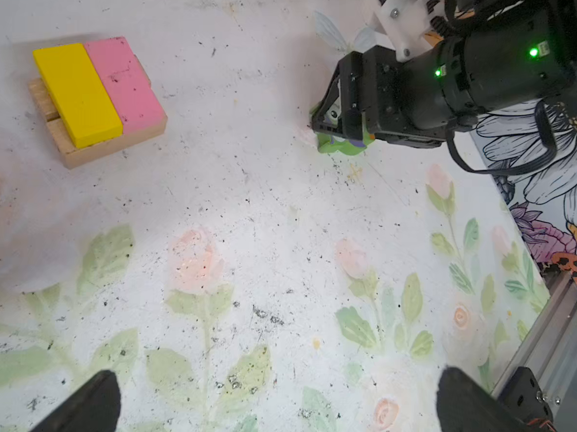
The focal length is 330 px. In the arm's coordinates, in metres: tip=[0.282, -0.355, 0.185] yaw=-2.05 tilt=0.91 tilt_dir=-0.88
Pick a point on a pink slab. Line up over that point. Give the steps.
Pink slab: at (125, 81)
Spot straight below the gripper: (171, 356)
Gap right in the image ≈ -0.057 m
Gap up in the image ≈ 0.169 m
Image right, in the arm's axes = (cos(yaw), sin(yaw)) = (cos(-2.05), sin(-2.05)) = (-0.461, -0.887)
Image up, in the arm's axes = (-sin(yaw), cos(yaw)) = (0.887, -0.461)
Move = gap right × image right + gap up × image up = -0.057 × (-0.461, -0.887) + 0.169 × (0.887, -0.461) = (0.176, -0.027) m
New position = tip + move = (0.282, -0.355) + (0.176, -0.027) = (0.458, -0.382) m
Length of the move = √(0.176² + (-0.027)²) = 0.178 m
Lined up to begin with (within 0.02 m)? 0.178 ≥ 0.02, so no
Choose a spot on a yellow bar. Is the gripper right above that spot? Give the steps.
Yellow bar: at (66, 69)
Spot straight below the gripper: (171, 356)
Gap right in the image ≈ -0.092 m
Gap up in the image ≈ 0.165 m
Image right, in the arm's axes = (cos(yaw), sin(yaw)) = (cos(-2.05), sin(-2.05)) = (-0.461, -0.887)
Image up, in the arm's axes = (-sin(yaw), cos(yaw)) = (0.887, -0.461)
Move = gap right × image right + gap up × image up = -0.092 × (-0.461, -0.887) + 0.165 × (0.887, -0.461) = (0.189, 0.006) m
New position = tip + move = (0.282, -0.355) + (0.189, 0.006) = (0.471, -0.349) m
Length of the move = √(0.189² + 0.006²) = 0.189 m
Lined up (within 0.02 m)? 0.189 ≥ 0.02, so no
